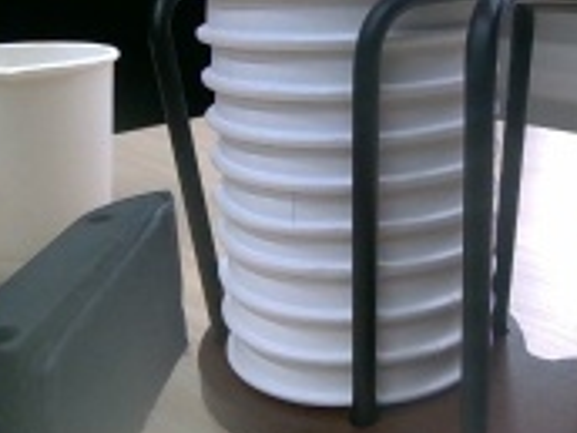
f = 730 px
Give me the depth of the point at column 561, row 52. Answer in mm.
1506 millimetres

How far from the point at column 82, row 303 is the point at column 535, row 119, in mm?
1628 millimetres

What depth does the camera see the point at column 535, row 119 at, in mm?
1582 millimetres

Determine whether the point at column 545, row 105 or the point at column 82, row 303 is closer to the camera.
The point at column 82, row 303

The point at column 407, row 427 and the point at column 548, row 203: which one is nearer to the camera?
The point at column 407, row 427

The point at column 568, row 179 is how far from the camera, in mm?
424 millimetres

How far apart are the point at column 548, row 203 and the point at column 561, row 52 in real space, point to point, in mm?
1254 millimetres

